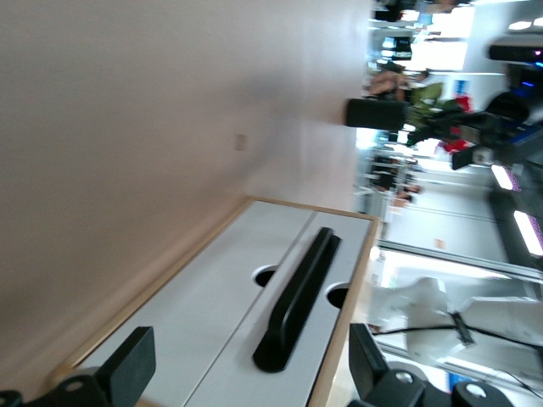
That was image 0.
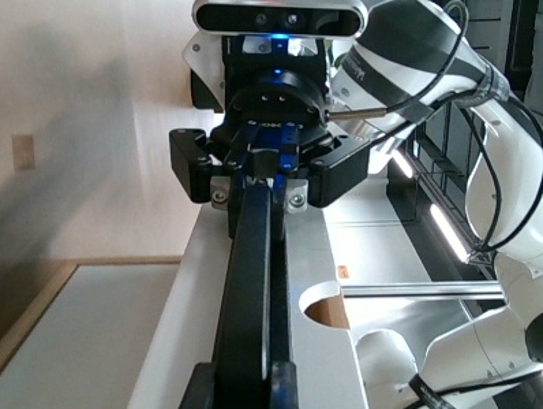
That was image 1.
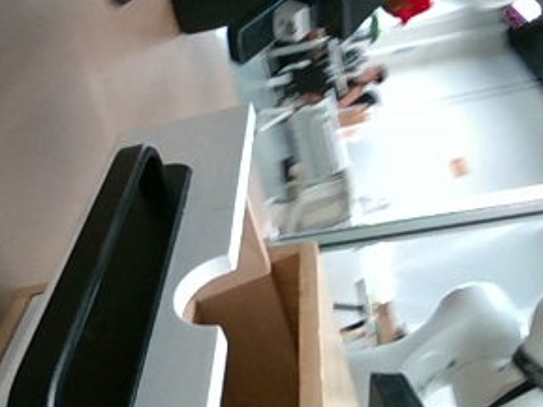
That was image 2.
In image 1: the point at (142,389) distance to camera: 17.6cm
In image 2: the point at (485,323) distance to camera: 94.8cm
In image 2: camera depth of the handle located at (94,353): 23.5cm
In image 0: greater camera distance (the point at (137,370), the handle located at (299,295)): the handle located at (299,295)
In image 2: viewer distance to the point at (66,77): 63.9cm
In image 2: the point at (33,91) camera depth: 56.7cm
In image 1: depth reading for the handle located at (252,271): 19.0cm
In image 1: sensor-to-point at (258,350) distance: 15.3cm
